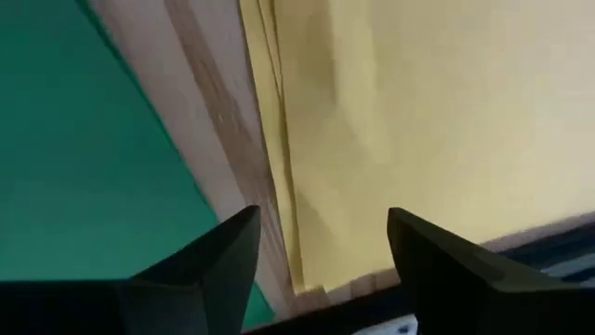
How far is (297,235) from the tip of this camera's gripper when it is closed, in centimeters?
5.9

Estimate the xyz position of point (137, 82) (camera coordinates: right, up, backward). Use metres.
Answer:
(-0.053, 0.028, -0.098)

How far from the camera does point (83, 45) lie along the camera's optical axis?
0.088 m

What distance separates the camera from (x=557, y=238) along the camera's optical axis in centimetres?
22.9

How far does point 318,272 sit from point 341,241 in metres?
0.030

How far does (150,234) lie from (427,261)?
0.397 feet

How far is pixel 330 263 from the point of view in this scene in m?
0.187

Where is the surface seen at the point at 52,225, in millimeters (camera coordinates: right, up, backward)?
(-104, -24, -126)

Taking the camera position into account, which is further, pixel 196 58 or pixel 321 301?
pixel 321 301

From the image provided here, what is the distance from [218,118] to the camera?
11.3 centimetres

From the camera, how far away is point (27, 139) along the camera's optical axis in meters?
0.102

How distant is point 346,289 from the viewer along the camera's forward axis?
0.211m

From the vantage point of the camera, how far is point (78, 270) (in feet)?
0.477

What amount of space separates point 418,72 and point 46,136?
0.454 ft

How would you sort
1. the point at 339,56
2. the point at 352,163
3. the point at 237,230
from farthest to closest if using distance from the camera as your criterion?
the point at 352,163 > the point at 339,56 > the point at 237,230

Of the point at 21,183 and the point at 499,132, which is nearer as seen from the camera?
the point at 21,183

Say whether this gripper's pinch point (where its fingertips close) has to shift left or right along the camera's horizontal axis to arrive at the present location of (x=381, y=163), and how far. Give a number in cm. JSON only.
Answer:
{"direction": "right", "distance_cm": 3.0}

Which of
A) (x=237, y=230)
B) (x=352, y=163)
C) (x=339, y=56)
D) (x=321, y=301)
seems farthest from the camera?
(x=321, y=301)

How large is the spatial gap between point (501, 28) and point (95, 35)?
141 mm

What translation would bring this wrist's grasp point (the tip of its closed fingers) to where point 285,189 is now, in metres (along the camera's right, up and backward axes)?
(-0.017, 0.009, -0.032)

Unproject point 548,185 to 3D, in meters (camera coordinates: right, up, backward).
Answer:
(0.158, -0.011, -0.188)

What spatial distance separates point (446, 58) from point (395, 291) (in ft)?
0.554

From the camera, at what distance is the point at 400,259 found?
0.093 meters

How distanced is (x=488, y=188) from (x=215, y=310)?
0.174 meters

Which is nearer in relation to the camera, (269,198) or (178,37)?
(178,37)

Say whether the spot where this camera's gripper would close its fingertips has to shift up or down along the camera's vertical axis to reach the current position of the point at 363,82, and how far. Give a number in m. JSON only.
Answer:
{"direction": "up", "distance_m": 0.052}

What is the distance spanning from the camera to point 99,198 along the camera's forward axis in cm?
12.2
